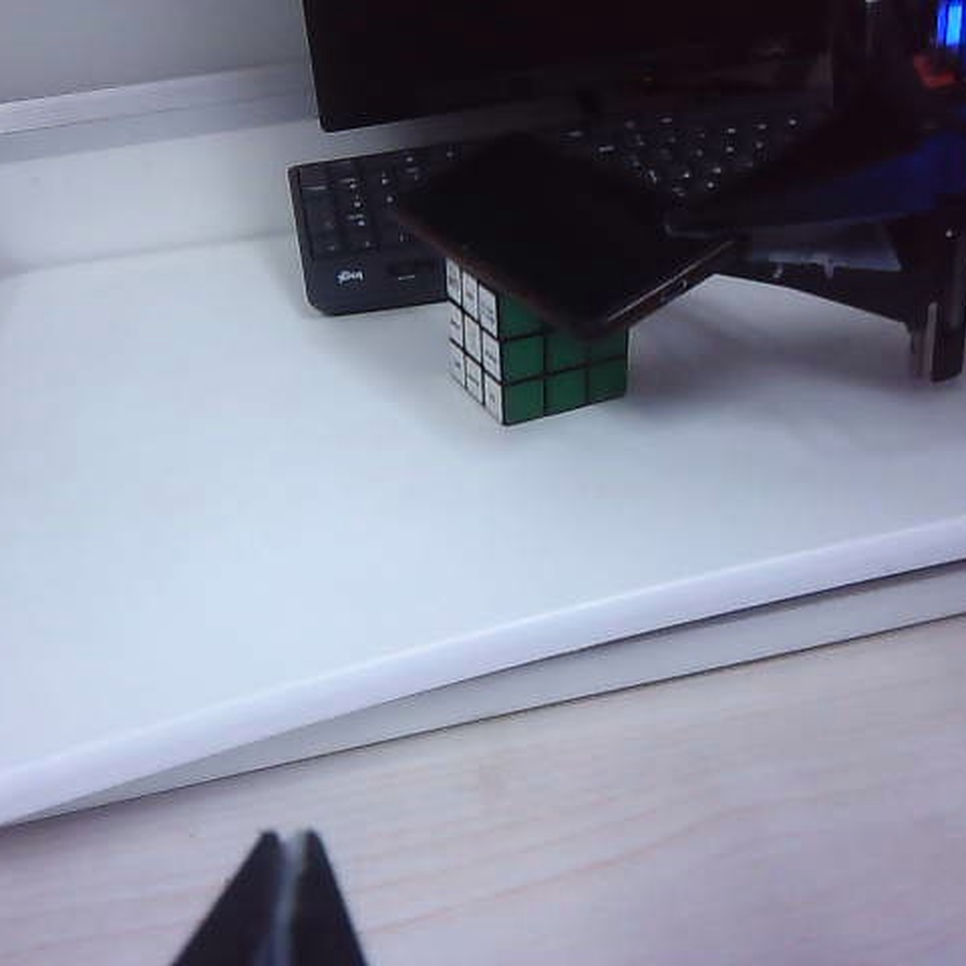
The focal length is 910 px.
- gripper to the green-faced cube at (530,371): go left or go right?
- Right.
- What is the projected distance from the fingertips to the phone at (570,240) along the approach direction?
- 28.2 centimeters.
- From the wrist camera, does the phone at (570,240) show up left or right of the gripper?
- Right.
